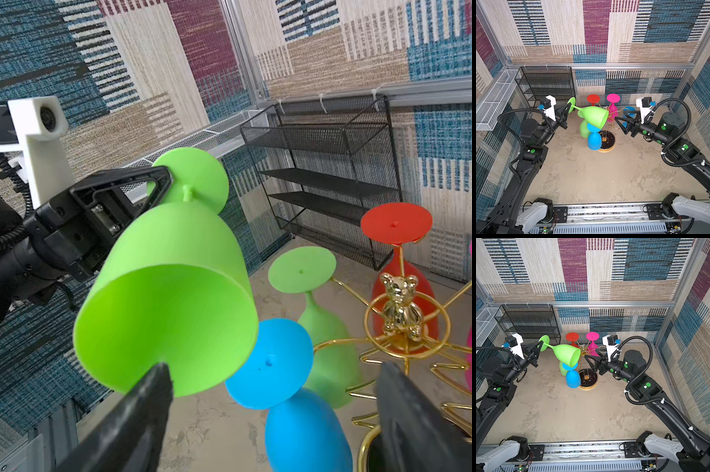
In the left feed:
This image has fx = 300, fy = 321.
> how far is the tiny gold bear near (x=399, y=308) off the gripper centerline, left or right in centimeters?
10 to the right
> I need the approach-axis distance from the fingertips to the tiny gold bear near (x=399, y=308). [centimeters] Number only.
12
